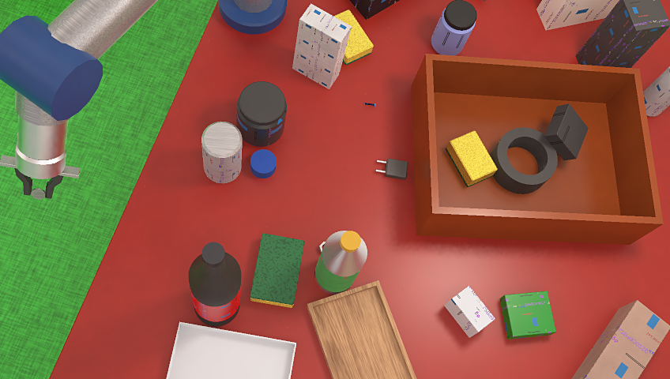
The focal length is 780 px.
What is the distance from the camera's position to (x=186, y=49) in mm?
2199

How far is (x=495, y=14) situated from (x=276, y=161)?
1.847 ft

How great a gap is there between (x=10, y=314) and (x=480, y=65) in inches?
49.54

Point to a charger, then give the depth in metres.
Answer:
[394, 168], 1.419 metres

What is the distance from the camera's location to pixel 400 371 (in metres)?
1.30

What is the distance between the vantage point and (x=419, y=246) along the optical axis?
138.6 cm

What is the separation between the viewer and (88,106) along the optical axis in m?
2.10

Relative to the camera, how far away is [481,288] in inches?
54.04

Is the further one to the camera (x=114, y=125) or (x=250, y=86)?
(x=114, y=125)

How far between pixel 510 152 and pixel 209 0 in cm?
115.5

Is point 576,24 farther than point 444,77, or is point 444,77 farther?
point 576,24

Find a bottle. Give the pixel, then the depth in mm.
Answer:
[215,285], 1094 mm

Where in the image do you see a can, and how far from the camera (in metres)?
[222, 151], 1.272 metres

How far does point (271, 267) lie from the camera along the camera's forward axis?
4.300ft

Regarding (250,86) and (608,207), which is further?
(608,207)

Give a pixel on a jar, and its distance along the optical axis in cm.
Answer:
(261, 114), 133.0 cm

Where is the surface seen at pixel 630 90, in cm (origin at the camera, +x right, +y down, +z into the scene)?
(54.3, -18.2, 144.2)

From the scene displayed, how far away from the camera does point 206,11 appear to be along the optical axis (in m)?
2.25

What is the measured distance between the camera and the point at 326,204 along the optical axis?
4.569 ft

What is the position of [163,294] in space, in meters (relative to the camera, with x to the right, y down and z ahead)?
(-0.285, 0.174, 1.300)

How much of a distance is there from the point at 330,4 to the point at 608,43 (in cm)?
53.2
